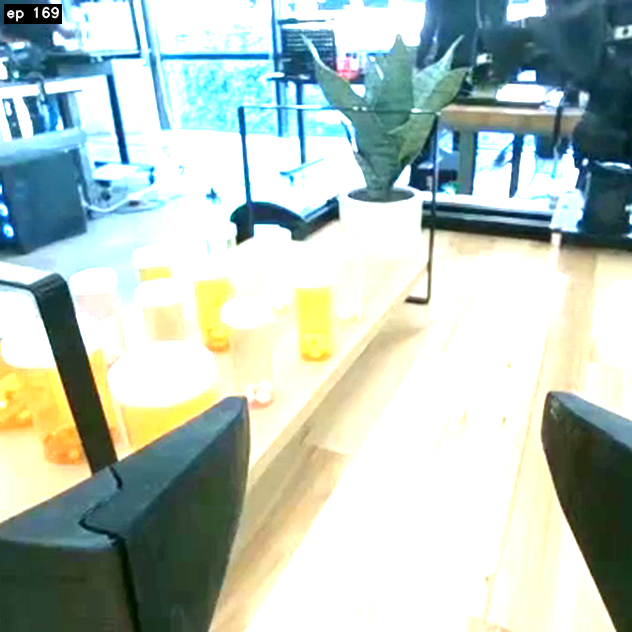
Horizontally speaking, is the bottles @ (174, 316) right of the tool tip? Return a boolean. False
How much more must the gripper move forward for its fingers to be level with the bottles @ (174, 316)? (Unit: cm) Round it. 23 cm
